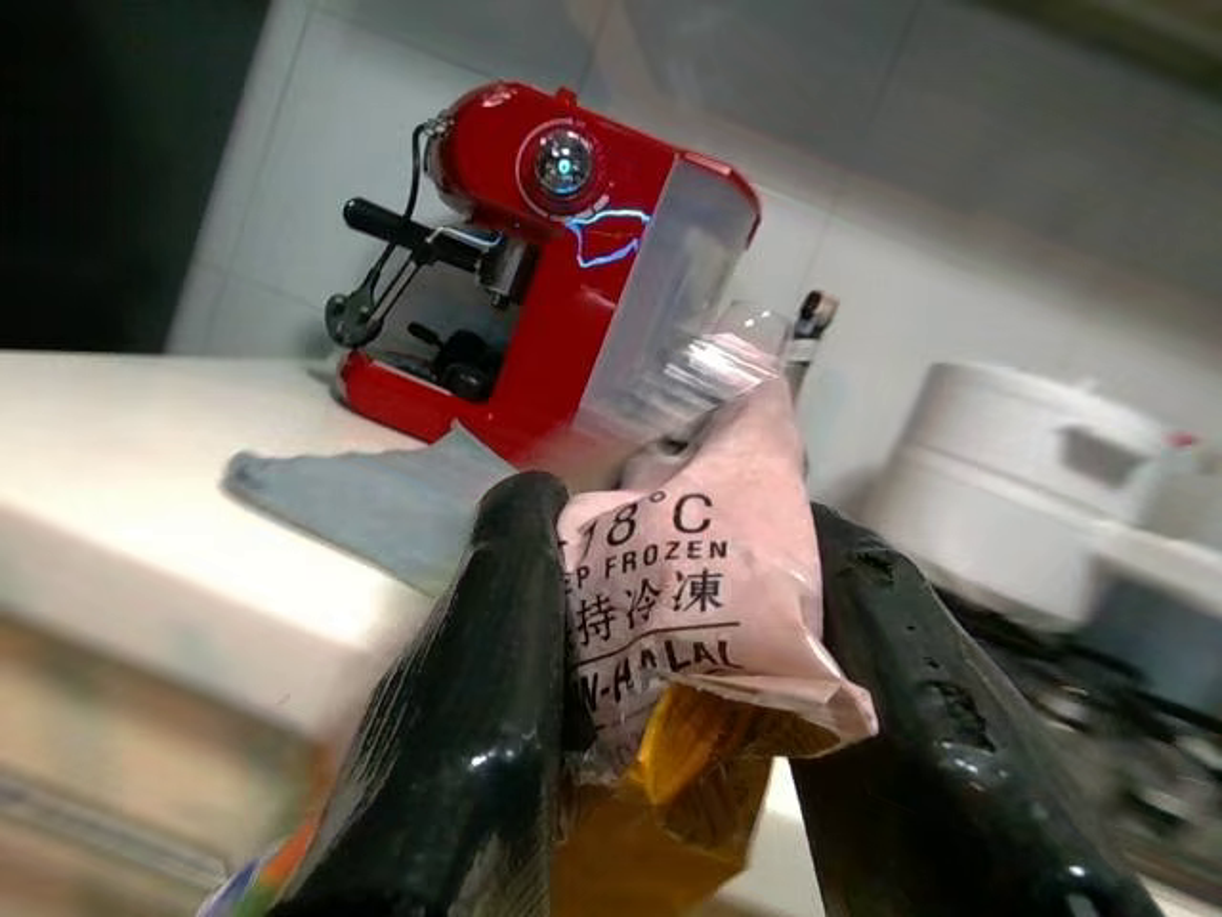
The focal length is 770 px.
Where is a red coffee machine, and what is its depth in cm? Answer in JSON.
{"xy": [604, 234], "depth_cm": 54.9}
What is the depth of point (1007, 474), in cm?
54.7
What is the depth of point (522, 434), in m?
0.56
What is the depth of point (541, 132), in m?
0.54
